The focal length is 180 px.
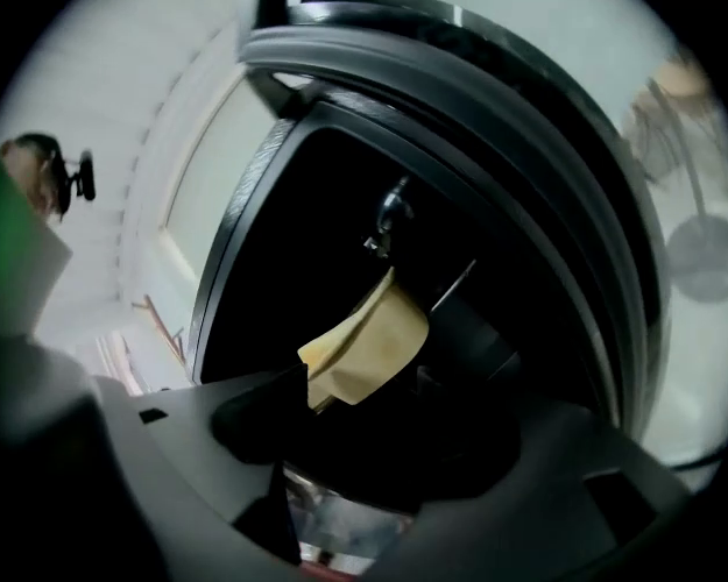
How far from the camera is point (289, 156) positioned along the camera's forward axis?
0.090 metres

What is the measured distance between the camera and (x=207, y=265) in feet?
0.383

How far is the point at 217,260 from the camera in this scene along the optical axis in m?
0.115

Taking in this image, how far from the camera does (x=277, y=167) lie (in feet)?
0.304

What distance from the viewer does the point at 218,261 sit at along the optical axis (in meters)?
0.115

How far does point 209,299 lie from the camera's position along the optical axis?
0.128 m

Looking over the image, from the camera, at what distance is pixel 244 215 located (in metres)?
0.104

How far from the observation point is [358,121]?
7.2cm
